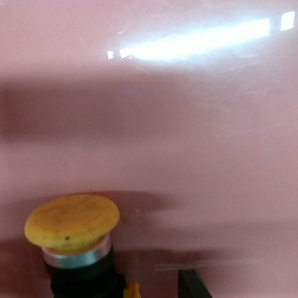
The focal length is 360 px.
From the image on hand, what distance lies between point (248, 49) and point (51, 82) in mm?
79

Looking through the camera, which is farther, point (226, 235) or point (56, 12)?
point (226, 235)

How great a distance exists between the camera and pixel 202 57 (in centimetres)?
14.6

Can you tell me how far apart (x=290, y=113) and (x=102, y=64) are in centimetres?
7.7

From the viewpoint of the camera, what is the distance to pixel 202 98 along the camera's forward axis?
0.149 meters

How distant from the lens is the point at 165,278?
166mm

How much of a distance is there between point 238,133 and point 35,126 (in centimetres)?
8.4

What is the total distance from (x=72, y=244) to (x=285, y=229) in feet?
0.294

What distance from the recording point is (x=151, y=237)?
162 millimetres

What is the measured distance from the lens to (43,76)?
5.76 inches

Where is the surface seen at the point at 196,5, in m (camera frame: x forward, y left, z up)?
(0.142, -0.018, 0.055)

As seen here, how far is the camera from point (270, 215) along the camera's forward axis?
0.160 meters

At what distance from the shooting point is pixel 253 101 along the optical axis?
15.0 centimetres

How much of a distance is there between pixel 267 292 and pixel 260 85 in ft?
0.297

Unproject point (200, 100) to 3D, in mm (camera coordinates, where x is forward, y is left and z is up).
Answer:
(149, -20, 19)

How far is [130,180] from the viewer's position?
15.6 centimetres

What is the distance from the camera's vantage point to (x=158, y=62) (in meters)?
0.146

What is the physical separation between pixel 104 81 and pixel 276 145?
0.243ft

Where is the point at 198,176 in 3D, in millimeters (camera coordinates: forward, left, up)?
(156, -20, -12)
